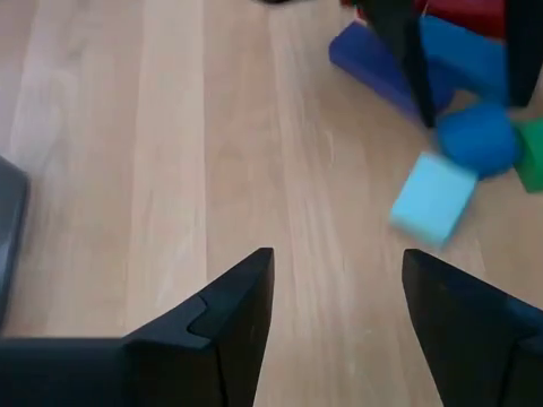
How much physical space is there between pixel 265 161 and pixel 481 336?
165mm

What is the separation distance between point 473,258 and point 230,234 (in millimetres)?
126

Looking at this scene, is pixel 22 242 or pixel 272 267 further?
pixel 22 242

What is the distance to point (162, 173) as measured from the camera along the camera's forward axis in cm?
22.8

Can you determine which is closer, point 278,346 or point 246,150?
point 278,346

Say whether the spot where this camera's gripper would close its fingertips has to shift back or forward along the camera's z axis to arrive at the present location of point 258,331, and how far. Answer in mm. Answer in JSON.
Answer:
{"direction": "back", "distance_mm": 21}

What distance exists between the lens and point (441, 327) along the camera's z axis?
78 millimetres

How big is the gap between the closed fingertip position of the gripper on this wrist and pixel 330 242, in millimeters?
82

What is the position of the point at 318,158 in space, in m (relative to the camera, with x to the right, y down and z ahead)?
(0.027, -0.025, 0.208)

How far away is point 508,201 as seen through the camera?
17.5cm

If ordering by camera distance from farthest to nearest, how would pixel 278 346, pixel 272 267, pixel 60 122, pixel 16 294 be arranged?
1. pixel 60 122
2. pixel 16 294
3. pixel 278 346
4. pixel 272 267

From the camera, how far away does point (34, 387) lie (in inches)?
1.49

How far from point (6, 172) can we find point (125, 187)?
2.86 inches

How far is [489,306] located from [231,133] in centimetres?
18.5

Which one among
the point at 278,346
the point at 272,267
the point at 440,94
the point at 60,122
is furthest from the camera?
the point at 60,122

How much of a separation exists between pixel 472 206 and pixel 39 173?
263 millimetres

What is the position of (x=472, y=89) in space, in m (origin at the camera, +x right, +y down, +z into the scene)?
(0.114, -0.065, 0.199)

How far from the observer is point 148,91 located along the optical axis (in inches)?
10.01

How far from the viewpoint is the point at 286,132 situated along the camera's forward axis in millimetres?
219

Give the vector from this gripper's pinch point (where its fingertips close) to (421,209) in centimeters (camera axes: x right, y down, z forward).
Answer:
(5.1, -1.7, 6.0)

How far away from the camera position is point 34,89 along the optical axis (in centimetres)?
27.9

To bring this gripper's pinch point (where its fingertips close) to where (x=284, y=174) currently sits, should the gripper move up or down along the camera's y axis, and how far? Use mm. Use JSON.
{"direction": "up", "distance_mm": 36}

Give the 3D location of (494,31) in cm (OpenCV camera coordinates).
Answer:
(13.3, -10.3, 20.6)

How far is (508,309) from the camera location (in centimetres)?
6.4

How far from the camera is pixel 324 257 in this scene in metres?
0.19

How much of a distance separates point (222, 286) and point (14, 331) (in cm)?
19.4

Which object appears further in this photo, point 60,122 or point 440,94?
point 60,122
